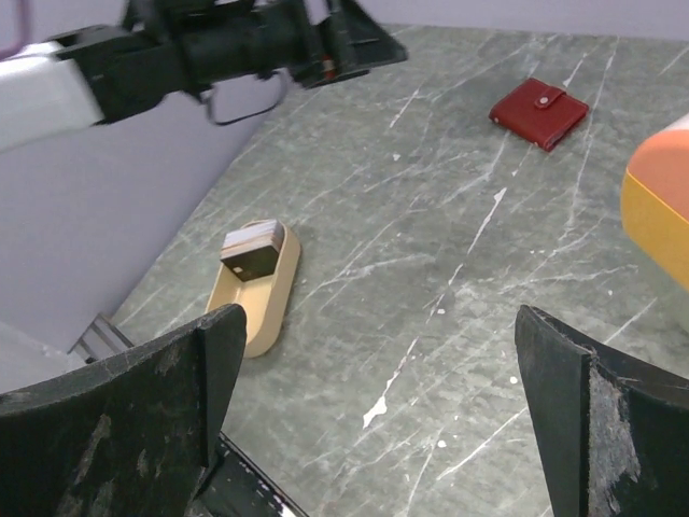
- Give me the depth of the spot at <109, 106>. Answer in inches. Answer in JSON.
- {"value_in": 14.7}
- What's the distance from my viewpoint to the spot at <440, 58>, in inches? Answer in JSON.
- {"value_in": 28.9}
- Please tell me the depth of the spot at <629, 65> as seen from the camera. Answer in inches. Answer in JSON.
- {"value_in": 21.9}
- Along the viewing direction, how far away is the spot at <343, 383>, in inches? Answer in JSON.
- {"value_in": 21.2}
- How far does the spot at <67, 232> lie from the point of view of this shot, in inches? Answer in JSON.
- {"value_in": 29.2}
- Which one is deeper in the image, the spot at <674, 109> or the spot at <469, 52>? Answer in JSON.
- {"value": "spot at <469, 52>"}
